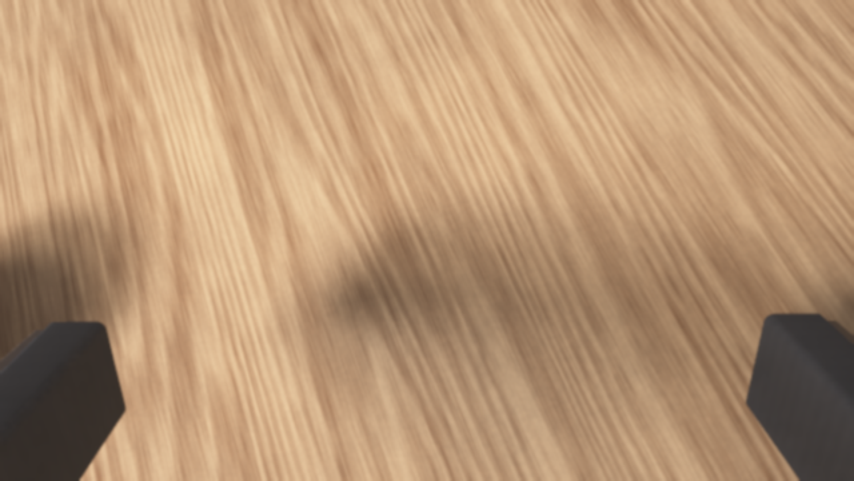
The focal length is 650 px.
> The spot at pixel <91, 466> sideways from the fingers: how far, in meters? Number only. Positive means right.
-0.064
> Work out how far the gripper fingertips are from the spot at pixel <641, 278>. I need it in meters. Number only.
0.042
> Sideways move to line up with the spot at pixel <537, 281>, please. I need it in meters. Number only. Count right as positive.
0.018
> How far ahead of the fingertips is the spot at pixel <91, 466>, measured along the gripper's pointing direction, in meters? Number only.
0.017
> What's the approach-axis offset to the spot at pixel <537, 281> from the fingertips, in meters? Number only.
0.025
